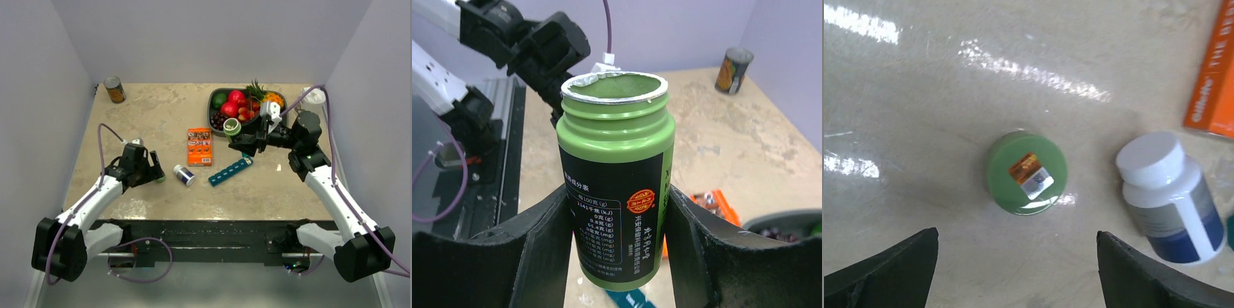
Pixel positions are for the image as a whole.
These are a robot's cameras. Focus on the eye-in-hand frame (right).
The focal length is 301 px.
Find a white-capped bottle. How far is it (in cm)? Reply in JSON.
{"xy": [1170, 196], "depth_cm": 17.7}
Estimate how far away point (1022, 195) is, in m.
0.18
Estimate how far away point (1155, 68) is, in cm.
20.1
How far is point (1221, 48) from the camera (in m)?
0.20
